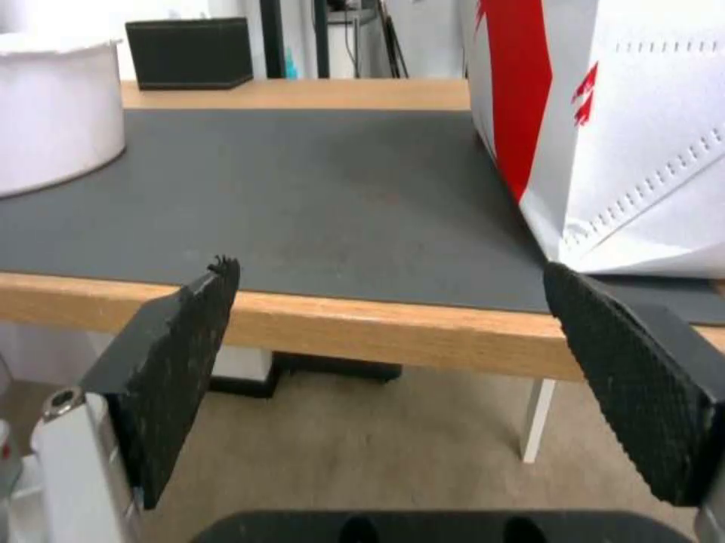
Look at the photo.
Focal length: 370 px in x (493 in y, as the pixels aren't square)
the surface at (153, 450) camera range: 8 centimeters.
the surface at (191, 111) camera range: 58 centimeters.
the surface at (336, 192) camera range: 33 centimeters.
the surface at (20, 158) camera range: 32 centimeters.
